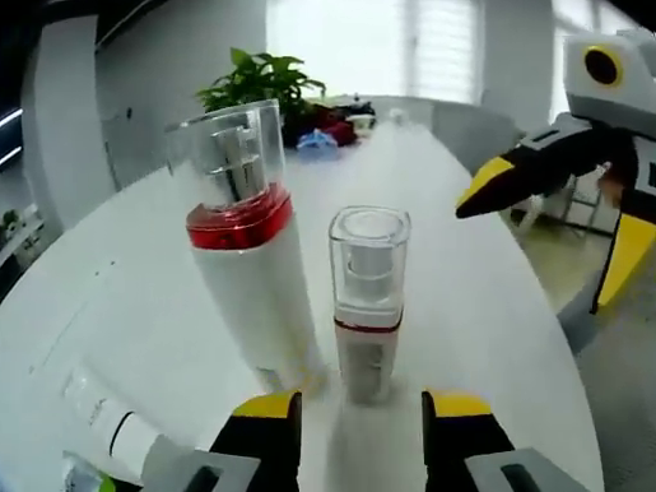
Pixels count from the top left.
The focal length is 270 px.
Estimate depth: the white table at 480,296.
0.239 m
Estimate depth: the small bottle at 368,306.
0.101 m
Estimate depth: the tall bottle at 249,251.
0.090 m
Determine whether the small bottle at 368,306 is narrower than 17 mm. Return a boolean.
false
